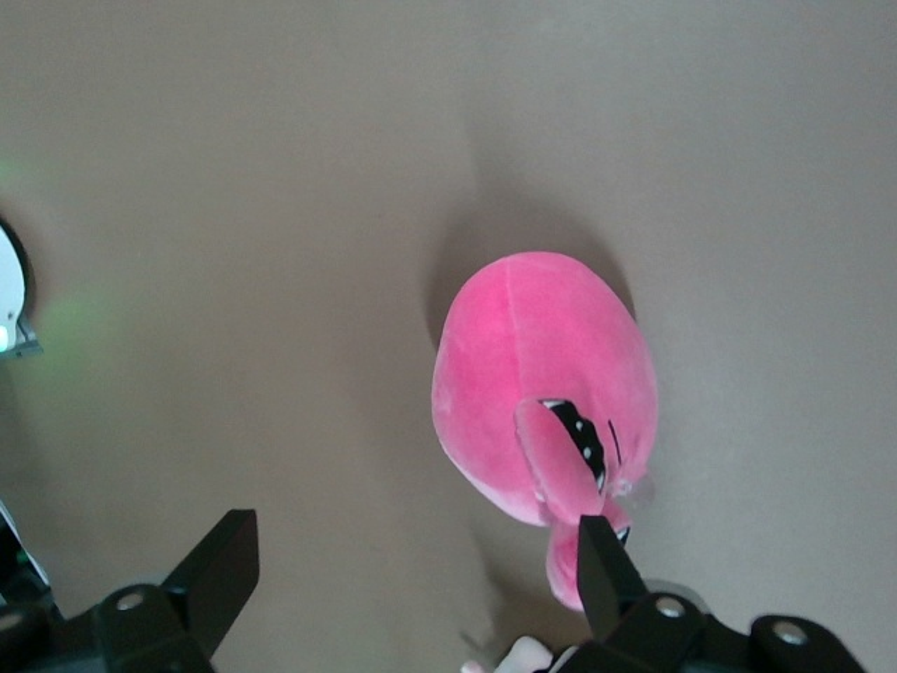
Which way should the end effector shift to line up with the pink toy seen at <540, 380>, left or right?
Right
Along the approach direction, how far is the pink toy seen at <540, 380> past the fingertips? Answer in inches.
5.0 in
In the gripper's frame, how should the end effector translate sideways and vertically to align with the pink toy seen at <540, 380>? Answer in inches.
Right by 2.2 in, then up by 1.2 in
